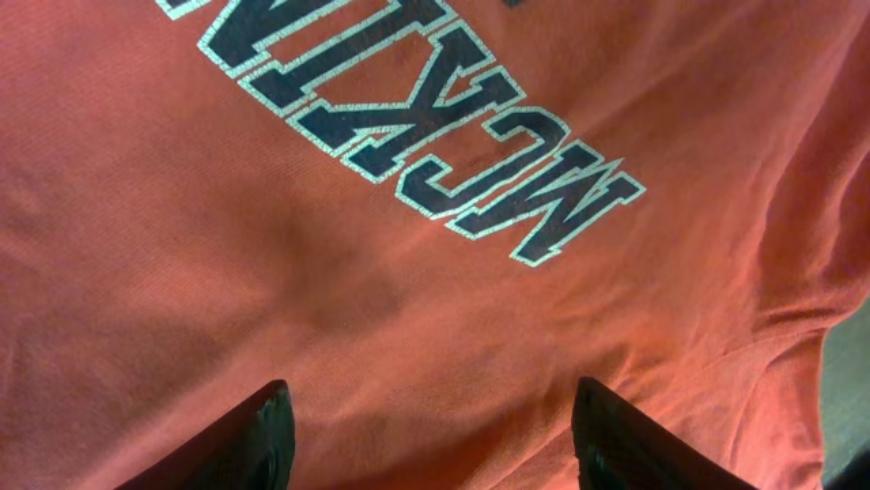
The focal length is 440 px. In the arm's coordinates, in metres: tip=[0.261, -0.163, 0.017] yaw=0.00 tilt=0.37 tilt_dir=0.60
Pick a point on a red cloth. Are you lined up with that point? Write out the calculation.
Red cloth: pixel (219, 267)
Where the gripper would land: (402, 348)
Offset right in the image ≈ -0.042 m
Offset up in the image ≈ 0.027 m
Image right, in the arm's axes = (cos(yaw), sin(yaw)) = (cos(0.00), sin(0.00)) = (1.000, 0.000)
Image up, in the arm's axes = (-sin(yaw), cos(yaw)) = (0.000, 1.000)
Move = offset right × image right + offset up × image up = -0.042 × (1.000, 0.000) + 0.027 × (0.000, 1.000) = (-0.042, 0.027) m
Target = tip + move = (0.261, -0.163) + (-0.042, 0.027) = (0.219, -0.136) m
Distance to move = √((-0.042)² + 0.027²) = 0.050 m
Lined up (within 0.02 m)? 0.050 ≥ 0.02, so no
